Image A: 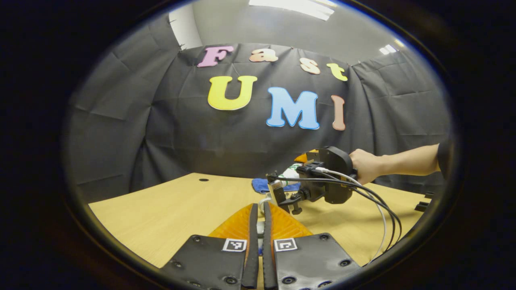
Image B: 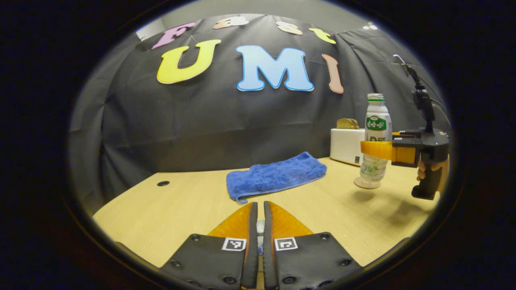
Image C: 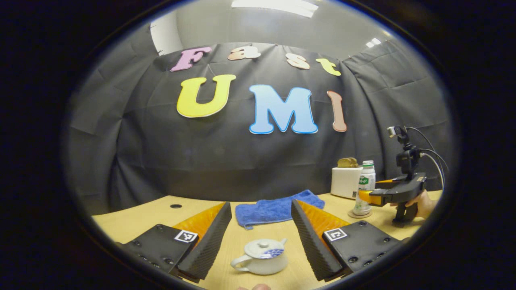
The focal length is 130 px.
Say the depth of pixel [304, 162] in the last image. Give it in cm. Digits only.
62.7

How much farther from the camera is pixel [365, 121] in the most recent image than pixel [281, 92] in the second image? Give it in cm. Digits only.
21.2

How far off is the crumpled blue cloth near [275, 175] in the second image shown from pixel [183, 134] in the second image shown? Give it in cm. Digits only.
41.7

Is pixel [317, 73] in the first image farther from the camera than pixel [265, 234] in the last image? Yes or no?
Yes.

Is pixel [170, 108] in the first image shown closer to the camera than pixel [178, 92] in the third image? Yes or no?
No.

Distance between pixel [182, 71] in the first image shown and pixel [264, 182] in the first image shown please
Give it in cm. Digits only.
112.5

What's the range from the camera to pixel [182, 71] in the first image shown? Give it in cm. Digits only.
73.1

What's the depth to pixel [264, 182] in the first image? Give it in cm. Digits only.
64.5

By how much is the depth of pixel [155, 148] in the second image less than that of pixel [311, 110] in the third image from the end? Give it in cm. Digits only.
37.2

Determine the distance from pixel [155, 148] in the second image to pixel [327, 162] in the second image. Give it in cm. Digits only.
80.6

